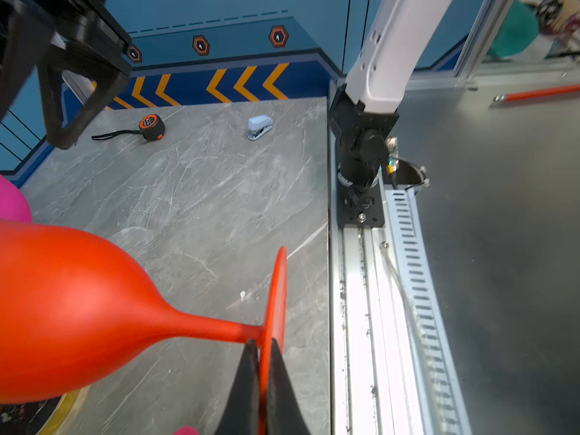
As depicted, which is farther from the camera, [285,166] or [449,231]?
[285,166]

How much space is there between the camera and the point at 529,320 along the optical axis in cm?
32.7

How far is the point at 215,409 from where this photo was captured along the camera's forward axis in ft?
0.926

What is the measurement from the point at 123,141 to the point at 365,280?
622 mm

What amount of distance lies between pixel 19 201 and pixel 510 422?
673 millimetres

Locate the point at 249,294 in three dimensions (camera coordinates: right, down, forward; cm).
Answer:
(-6.0, 10.4, 35.3)

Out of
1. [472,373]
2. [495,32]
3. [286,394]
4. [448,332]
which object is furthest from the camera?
[495,32]

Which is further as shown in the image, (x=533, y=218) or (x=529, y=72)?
(x=529, y=72)

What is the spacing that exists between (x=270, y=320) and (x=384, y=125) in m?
0.312

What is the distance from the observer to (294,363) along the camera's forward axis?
30.6cm

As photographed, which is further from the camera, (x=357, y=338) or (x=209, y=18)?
(x=209, y=18)

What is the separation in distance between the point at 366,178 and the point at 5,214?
55.1 cm

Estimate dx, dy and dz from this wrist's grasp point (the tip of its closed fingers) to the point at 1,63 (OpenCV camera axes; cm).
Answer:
(-13.3, -12.2, 1.1)

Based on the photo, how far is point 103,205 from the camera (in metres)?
0.458

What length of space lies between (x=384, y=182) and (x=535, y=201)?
8.22 inches

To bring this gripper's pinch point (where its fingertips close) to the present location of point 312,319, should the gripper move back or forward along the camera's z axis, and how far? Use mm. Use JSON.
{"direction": "forward", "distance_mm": 239}

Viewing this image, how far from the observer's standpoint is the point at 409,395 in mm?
290

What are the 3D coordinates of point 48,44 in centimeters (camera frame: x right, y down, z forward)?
(-12.9, -8.7, 11.5)

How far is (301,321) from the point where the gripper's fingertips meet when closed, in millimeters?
252

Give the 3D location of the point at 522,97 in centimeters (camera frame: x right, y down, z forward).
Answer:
(45.5, -22.3, 53.8)

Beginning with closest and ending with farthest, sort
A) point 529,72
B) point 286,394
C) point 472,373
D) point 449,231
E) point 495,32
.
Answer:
1. point 286,394
2. point 472,373
3. point 449,231
4. point 495,32
5. point 529,72

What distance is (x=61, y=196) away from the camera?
48.1cm

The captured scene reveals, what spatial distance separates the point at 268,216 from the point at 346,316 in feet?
0.618

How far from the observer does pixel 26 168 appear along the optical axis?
545 millimetres

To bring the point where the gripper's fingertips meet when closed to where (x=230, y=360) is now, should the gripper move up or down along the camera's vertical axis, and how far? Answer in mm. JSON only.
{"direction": "down", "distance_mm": 123}

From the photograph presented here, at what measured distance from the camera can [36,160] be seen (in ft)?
1.861

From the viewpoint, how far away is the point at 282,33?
558 millimetres
